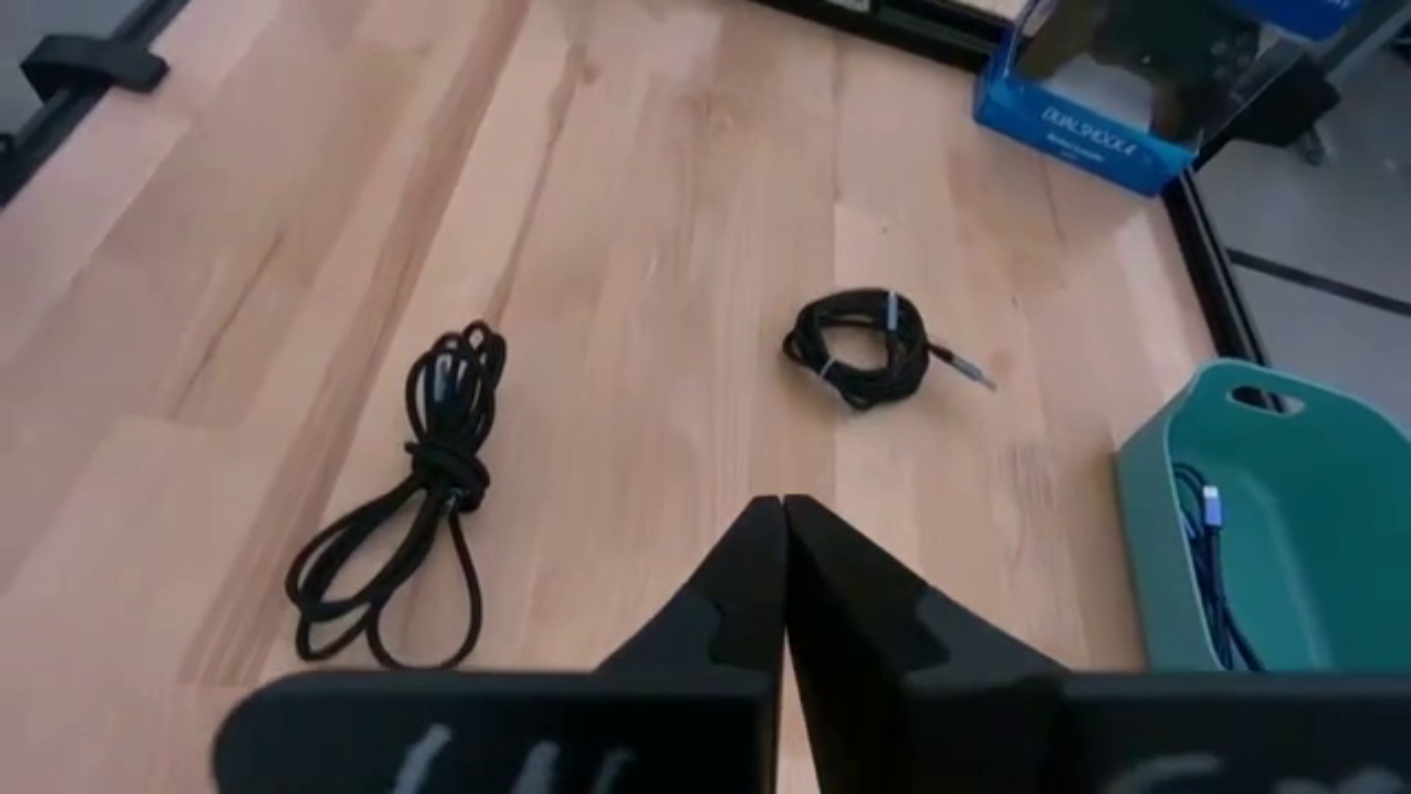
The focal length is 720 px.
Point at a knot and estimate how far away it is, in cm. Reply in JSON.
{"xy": [444, 462], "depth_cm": 29.4}
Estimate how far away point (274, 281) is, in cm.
34.7
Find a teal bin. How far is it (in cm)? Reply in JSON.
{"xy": [1306, 464], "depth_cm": 42.2}
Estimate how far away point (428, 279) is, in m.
0.370
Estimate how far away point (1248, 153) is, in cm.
233.7
